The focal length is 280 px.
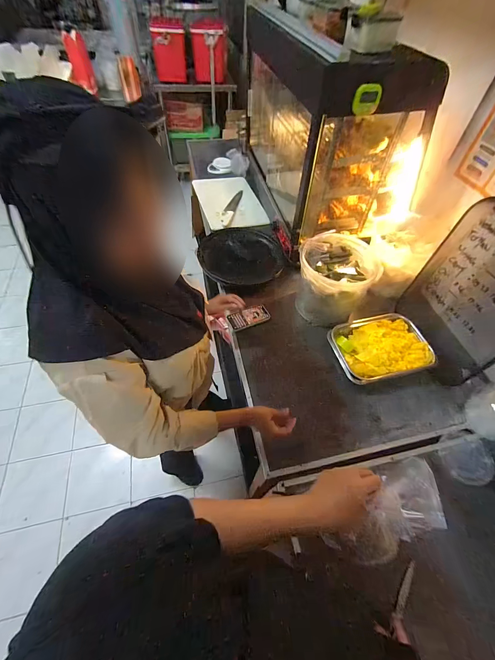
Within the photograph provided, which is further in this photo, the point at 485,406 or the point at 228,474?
the point at 228,474

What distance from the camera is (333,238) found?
3.088 feet

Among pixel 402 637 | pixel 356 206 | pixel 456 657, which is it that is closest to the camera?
pixel 402 637

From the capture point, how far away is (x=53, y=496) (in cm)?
132.6

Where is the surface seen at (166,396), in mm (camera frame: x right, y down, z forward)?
(-187, 152, 648)

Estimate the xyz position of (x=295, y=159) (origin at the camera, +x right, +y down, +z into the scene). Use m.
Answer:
(0.167, -0.596, 0.987)

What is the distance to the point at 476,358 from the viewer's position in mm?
871

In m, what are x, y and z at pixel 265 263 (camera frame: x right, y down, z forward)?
(0.075, -0.272, 1.159)

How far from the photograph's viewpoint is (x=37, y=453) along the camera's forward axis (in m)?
1.593

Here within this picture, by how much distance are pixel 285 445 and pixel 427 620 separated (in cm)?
48.0

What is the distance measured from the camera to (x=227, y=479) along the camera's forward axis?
1449mm

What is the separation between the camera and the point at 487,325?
885 millimetres

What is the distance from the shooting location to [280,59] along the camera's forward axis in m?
0.897

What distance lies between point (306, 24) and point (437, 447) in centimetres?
126.6

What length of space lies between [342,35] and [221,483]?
176.5 cm

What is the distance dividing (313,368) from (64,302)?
0.706 m

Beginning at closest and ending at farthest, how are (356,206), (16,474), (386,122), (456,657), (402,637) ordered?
(402,637) → (456,657) → (386,122) → (356,206) → (16,474)

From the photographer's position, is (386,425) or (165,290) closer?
(165,290)

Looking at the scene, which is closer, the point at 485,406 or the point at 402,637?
the point at 402,637

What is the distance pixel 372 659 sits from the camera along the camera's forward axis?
1.612 feet

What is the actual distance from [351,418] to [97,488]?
125.7cm

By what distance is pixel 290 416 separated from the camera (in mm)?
667

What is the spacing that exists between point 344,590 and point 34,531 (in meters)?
1.417
